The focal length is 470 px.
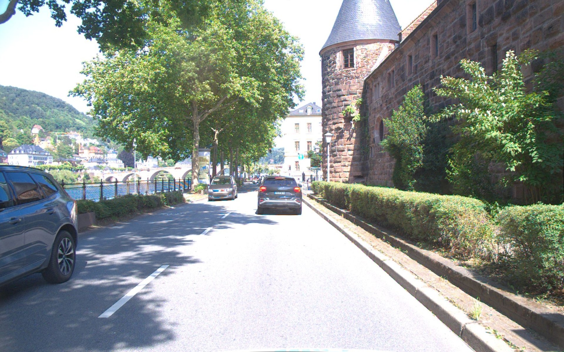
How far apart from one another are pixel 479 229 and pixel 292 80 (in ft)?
122

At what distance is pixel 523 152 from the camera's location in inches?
483

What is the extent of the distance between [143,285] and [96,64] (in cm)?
3856

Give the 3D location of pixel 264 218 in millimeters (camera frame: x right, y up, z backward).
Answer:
(-781, -1546, -16916)

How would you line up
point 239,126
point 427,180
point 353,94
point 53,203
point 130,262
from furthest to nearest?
point 239,126 → point 353,94 → point 427,180 → point 130,262 → point 53,203

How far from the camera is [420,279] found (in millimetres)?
6425

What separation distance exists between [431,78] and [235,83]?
55.2 feet

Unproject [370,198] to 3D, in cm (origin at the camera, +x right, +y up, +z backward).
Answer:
(215, -63, -1219)

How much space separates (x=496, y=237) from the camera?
5668mm

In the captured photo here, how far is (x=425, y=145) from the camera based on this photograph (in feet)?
68.8

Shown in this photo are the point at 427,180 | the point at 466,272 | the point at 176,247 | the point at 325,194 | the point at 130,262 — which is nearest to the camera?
the point at 466,272

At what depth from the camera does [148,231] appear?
13.5m

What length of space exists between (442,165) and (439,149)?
0.79m

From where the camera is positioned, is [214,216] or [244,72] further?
[244,72]

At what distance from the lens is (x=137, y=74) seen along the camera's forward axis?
116 feet

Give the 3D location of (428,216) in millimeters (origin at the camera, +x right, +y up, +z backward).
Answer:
(2377, -698, -7937)

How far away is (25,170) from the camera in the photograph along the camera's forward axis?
253 inches

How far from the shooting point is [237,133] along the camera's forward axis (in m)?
69.1

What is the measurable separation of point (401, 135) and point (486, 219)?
1481 centimetres

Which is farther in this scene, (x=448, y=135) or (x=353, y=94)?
(x=353, y=94)

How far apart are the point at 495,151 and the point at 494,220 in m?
6.96

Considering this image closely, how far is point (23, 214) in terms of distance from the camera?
5.84m

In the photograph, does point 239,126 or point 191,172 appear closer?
point 191,172
